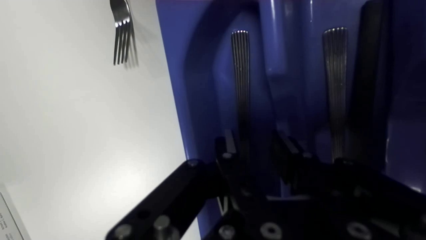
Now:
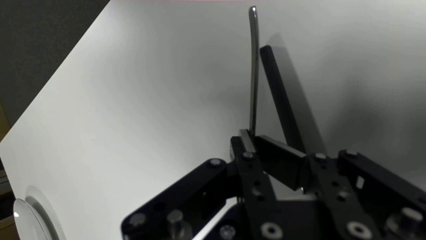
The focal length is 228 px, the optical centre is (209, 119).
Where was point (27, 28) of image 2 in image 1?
out of view
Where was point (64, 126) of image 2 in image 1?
out of view
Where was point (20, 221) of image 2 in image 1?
out of view
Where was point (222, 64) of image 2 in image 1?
out of view
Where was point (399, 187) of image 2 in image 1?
on the gripper
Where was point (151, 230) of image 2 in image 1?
on the gripper
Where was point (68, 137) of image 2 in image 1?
out of view
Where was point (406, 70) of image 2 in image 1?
out of view
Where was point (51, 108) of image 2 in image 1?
out of view
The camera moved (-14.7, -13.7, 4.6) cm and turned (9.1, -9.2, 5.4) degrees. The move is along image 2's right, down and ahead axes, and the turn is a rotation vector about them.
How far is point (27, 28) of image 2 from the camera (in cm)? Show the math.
Same point in image 1: out of view, so can't triangulate
Estimated depth: about 213.2 cm
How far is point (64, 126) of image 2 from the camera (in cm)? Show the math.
Same point in image 1: out of view, so can't triangulate
Estimated depth: about 43.2 cm
